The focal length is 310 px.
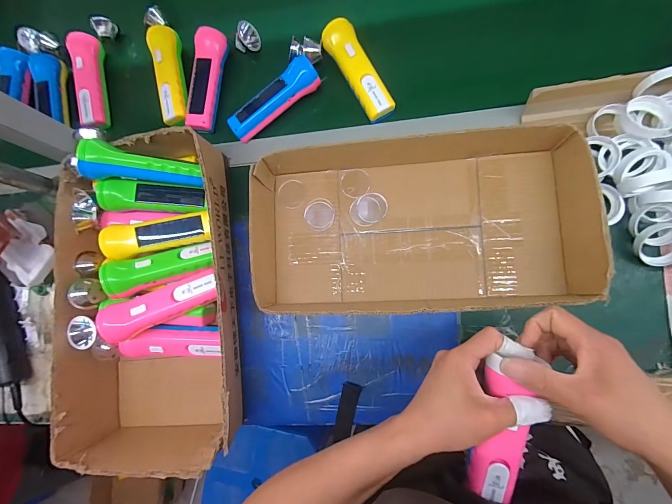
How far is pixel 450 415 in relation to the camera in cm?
27.1

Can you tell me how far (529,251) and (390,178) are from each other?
8.42 inches

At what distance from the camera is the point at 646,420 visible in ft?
0.76

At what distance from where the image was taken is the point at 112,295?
15.67 inches

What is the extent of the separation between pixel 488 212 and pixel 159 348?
501mm

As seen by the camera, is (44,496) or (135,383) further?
(44,496)

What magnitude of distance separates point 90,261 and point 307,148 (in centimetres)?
36.7

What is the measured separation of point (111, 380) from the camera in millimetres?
454

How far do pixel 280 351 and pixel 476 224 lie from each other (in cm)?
33.5

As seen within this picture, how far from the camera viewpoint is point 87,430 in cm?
42.6

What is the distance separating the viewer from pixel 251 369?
0.46 metres

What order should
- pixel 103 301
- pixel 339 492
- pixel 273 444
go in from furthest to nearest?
pixel 273 444 > pixel 103 301 > pixel 339 492

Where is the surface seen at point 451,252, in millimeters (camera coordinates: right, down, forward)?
(162, 0, 432)

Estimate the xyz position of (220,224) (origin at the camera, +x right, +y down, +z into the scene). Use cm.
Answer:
(-15.9, -3.8, 42.4)

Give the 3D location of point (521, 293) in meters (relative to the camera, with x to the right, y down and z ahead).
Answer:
(0.246, 0.055, 0.409)

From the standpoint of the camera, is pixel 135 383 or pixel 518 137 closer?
pixel 518 137

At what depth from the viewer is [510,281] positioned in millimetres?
412

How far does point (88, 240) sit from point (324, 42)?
0.47 m

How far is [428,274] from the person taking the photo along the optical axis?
1.423 feet

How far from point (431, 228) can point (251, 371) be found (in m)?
0.34

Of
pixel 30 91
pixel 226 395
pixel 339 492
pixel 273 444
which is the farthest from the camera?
pixel 273 444

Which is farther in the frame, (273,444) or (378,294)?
(273,444)

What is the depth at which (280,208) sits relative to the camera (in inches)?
18.63
